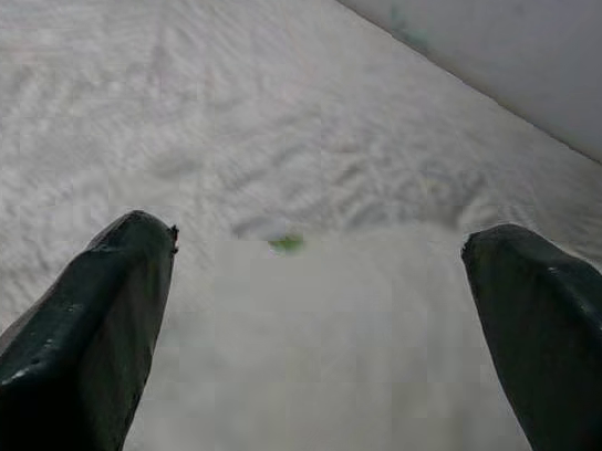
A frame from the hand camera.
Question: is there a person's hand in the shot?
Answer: No, there's no hand in view.

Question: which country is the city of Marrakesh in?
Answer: Morocco

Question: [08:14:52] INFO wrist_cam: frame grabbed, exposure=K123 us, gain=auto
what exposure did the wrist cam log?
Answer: K123 us

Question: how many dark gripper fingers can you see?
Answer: There are two dark gripper fingers.

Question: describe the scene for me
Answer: Two dark, shiny gripper fingers come in from the lower left and lower right. Between them is a plain pale area with a small blurry green spot at its far edge, on a wrinkled whitish-grey surface. A plain pale surface, likely a wall, fills the upper right corner.

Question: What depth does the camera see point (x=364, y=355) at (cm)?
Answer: 28.8

